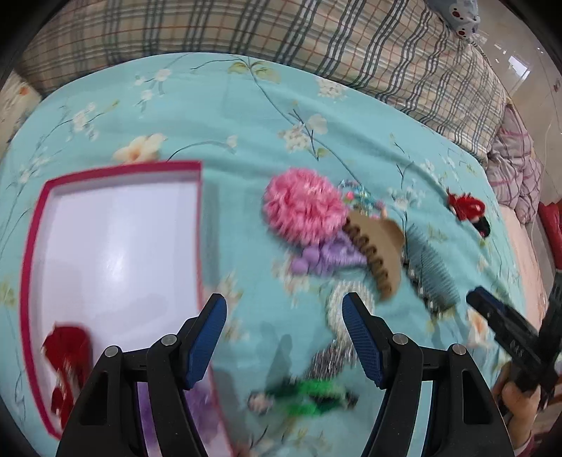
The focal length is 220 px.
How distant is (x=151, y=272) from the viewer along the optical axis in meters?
0.160

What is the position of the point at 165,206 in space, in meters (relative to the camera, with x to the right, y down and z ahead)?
(-0.110, -0.031, 0.184)

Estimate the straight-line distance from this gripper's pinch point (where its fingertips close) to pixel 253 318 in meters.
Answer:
0.039

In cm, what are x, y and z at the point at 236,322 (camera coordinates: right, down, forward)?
(-3.4, 6.2, 15.1)

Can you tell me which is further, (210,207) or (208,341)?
(210,207)

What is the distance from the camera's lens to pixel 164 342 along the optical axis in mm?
68

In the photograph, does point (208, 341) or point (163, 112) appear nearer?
point (208, 341)

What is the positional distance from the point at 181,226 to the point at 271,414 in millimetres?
175

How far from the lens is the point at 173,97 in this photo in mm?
222

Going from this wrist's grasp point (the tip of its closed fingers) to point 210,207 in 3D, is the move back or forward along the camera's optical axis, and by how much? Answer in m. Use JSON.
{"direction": "forward", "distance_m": 0.053}

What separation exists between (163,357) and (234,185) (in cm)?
15.8

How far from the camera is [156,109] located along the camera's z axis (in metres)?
0.214

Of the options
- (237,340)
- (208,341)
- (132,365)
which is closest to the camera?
(132,365)

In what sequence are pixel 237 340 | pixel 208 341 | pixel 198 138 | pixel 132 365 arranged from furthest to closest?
pixel 198 138 → pixel 237 340 → pixel 208 341 → pixel 132 365

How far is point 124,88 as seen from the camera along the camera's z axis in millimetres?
206

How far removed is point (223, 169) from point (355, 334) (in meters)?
0.174

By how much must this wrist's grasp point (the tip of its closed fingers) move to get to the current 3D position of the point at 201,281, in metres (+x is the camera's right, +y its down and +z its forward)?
(-0.064, -0.002, 0.030)

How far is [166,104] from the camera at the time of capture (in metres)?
0.217

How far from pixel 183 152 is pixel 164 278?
0.424 feet

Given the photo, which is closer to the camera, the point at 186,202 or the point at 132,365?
the point at 132,365

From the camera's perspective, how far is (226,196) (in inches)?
7.35

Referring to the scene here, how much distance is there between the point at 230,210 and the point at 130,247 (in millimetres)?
101

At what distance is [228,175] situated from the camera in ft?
0.628

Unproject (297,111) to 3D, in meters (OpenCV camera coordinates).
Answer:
(0.020, -0.169, 0.253)

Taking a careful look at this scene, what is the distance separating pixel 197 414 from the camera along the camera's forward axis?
4.64 inches

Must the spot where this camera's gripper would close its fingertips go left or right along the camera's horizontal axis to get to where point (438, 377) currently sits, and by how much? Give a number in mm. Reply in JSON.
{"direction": "right", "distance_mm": 61}
